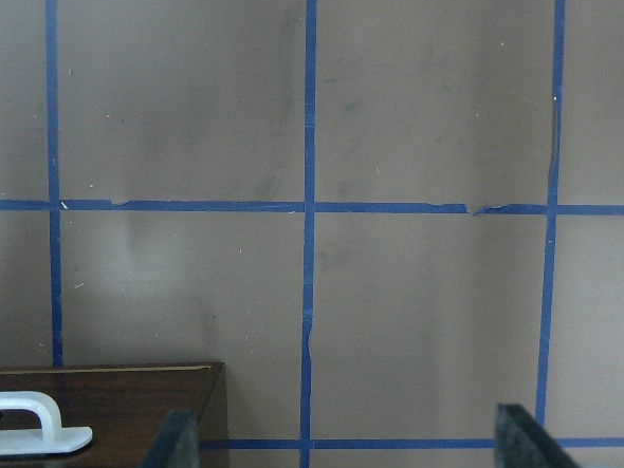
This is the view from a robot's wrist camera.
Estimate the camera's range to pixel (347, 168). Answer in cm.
47.5 cm.
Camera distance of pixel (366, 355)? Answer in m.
0.488 m.
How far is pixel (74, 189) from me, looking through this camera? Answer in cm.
46.6 cm.
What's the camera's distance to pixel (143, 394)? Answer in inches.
16.5 in.
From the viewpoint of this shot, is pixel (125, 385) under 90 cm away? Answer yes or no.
Yes.
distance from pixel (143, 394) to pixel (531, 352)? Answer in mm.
374 mm.
